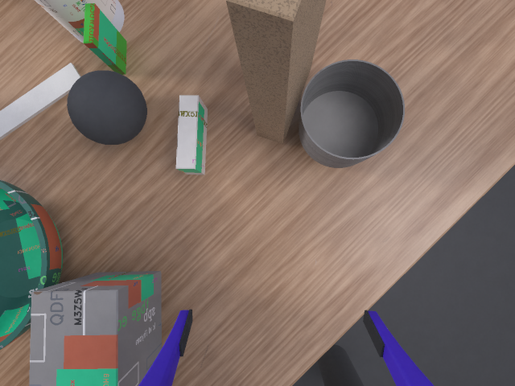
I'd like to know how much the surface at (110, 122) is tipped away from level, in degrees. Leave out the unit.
49
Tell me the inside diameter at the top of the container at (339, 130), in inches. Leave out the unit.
2.7
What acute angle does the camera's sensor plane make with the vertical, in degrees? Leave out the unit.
84
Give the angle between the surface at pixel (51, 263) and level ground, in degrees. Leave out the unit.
86
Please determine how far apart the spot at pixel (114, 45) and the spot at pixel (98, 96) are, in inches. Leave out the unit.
2.7
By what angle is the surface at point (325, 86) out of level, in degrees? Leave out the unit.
87
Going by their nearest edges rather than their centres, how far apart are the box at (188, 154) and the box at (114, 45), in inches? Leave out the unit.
2.6
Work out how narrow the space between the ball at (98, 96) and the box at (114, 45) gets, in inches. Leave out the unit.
0.5
